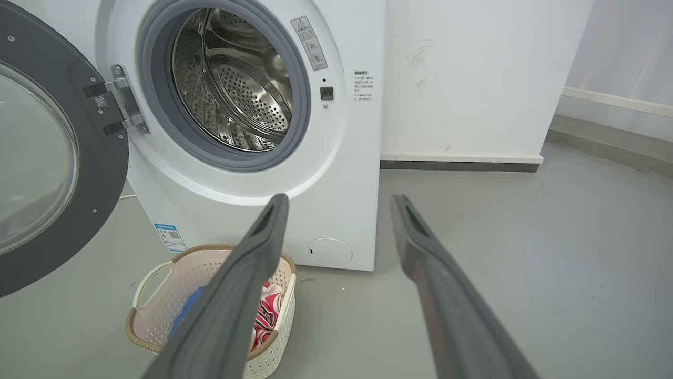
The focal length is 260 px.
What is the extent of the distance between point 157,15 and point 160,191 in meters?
0.380

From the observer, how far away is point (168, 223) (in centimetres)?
69.3

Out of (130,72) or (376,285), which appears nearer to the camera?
(130,72)

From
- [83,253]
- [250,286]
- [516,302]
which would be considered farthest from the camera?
[83,253]

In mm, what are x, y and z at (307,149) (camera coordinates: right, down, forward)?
(-53, -75, 527)

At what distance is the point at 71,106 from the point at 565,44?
52.02 inches

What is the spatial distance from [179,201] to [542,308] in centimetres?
90.8

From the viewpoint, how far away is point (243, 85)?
0.821 metres

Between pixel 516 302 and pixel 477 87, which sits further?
pixel 477 87

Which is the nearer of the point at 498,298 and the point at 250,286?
the point at 250,286

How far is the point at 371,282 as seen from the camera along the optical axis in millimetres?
687

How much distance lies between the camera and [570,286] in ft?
2.096

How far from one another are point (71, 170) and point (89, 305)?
45.3 centimetres

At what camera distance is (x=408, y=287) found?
0.669 meters

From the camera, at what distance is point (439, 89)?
95.6 centimetres

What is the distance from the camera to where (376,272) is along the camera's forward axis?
70.9 centimetres

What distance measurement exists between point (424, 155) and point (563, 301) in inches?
26.20

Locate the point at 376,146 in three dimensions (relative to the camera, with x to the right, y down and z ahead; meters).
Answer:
(0.078, -0.075, 0.478)

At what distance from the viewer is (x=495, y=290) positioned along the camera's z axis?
64.6 centimetres

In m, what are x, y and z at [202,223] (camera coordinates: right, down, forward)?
(-0.338, 0.093, 0.669)

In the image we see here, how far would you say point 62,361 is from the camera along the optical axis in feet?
1.800

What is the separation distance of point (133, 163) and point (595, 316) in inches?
44.09

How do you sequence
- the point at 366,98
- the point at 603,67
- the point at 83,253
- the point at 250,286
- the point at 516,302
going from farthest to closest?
the point at 603,67 → the point at 83,253 → the point at 516,302 → the point at 366,98 → the point at 250,286
